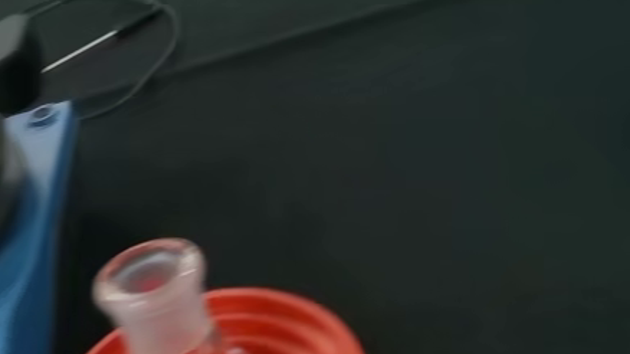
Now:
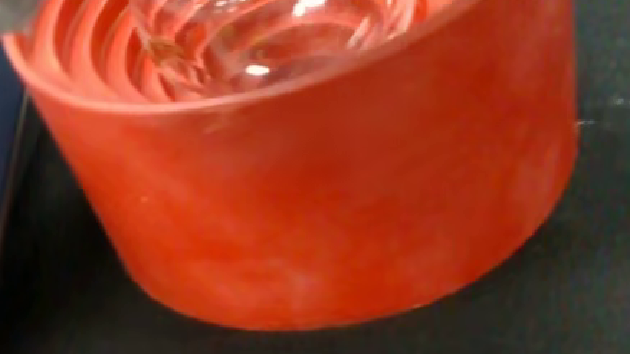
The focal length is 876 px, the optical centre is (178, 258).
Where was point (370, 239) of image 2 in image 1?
out of view
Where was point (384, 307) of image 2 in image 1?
out of view
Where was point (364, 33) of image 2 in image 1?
out of view
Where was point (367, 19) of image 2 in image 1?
out of view
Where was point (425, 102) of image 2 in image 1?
out of view
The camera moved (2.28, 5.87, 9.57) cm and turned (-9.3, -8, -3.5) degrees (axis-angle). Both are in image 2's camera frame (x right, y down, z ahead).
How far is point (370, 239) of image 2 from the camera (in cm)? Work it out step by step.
In image 1: out of view, so can't triangulate
Depth by eye ~ 13.6 cm
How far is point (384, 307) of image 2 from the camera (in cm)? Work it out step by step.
In image 1: out of view, so can't triangulate
Depth by eye ~ 14.4 cm
